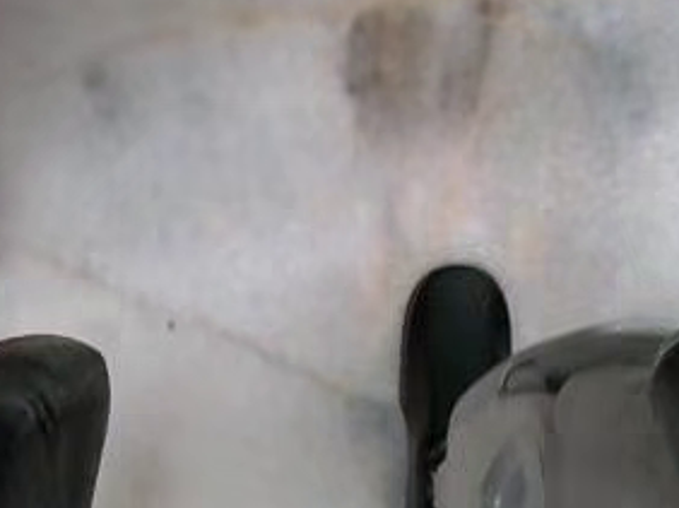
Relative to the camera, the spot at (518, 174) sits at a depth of 630 mm.
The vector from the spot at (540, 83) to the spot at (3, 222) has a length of 354 mm.
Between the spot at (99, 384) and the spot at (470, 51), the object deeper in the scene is the spot at (470, 51).
